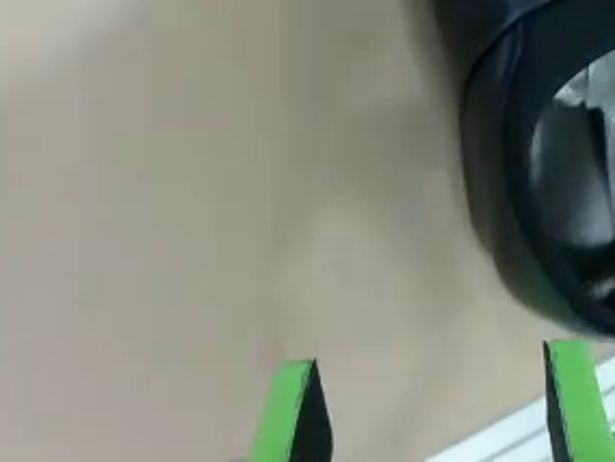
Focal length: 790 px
**checking depth order, pixel 105,337 or pixel 120,14 nearer the camera? Tell me briefly.**
Pixel 120,14 is the nearer one.

**I'm wondering how far pixel 120,14 is from pixel 180,113. Tell me briefly.**
Around 4.1 cm.

**Is pixel 37,18 at less than 12 cm from the camera? Reply YES or NO.**
NO

**is pixel 180,113 further away than 11 cm from cam
Reply YES or NO.**
YES

**How far away from the viewer does pixel 574,94 sit? Tell me briefly.**
Somewhere near 23.3 cm.

**How far does pixel 37,18 sit from pixel 574,94? Tell me briefly.**
Close to 18.0 cm.

**Check if pixel 436,293 is closer to camera than pixel 198,116. Reply YES or NO.**
NO

